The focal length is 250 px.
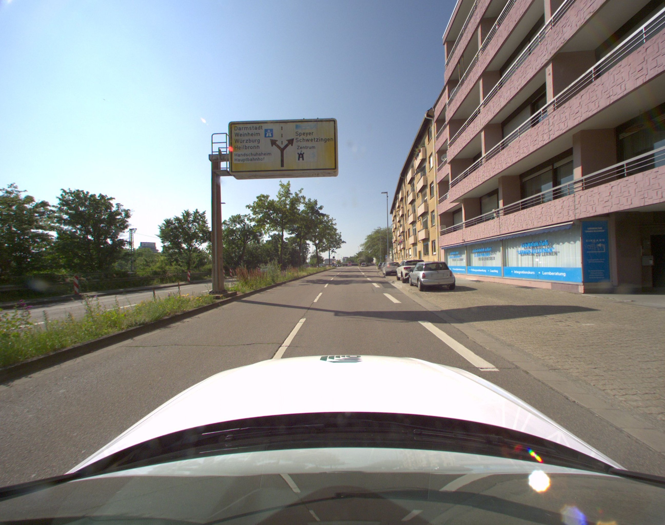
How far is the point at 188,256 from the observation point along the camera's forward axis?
29985mm

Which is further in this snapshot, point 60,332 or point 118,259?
point 118,259

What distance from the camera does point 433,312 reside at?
292 inches

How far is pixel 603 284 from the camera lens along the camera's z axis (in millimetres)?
8616

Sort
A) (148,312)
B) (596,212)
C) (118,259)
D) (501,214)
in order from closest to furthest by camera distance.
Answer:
1. (148,312)
2. (596,212)
3. (501,214)
4. (118,259)

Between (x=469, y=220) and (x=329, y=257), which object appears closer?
(x=469, y=220)

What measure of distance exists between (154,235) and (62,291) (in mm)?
13803

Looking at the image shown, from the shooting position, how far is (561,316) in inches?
237

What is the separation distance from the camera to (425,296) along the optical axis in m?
10.8

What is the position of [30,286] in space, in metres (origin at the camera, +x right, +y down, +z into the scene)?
(-17.39, 1.44, 14.13)

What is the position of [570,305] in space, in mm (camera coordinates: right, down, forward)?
(6458, 1223, 6886)

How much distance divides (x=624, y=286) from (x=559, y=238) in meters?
2.37

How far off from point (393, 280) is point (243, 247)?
33.5 meters

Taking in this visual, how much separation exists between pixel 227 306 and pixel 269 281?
6945 millimetres

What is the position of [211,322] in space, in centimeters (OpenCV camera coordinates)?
(-327, 158, 648)

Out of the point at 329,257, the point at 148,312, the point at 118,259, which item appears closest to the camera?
the point at 148,312

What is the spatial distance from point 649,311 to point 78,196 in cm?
3205

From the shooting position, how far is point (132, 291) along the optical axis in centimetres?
1785

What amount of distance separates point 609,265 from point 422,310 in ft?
22.8

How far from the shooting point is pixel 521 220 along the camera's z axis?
37.7 feet

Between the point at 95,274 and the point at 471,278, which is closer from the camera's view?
the point at 471,278

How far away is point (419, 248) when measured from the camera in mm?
30178

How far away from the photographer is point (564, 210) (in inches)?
362
